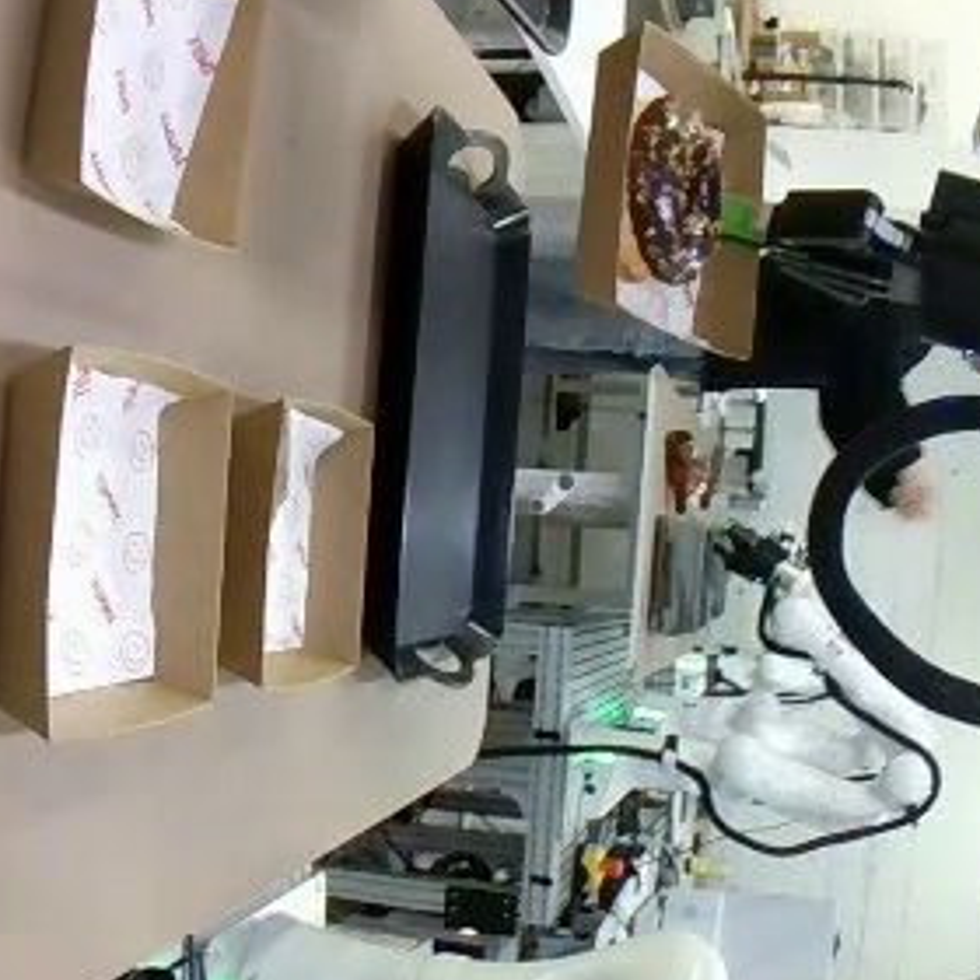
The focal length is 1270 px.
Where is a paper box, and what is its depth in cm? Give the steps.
Position in the image: (103, 603)
Opposite edges: (99, 736), (122, 351)
Size in pixels = √((122 − 99)² + (736 − 351)²) = 386 px
Physical size ≈ 15.8 cm
Distance from the camera = focal length × physical size ÷ size in pixels = 1270 × 15.8 ÷ 386 = 52.0 cm
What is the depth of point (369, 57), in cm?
72.7
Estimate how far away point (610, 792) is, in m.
2.729
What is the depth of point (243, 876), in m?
0.672
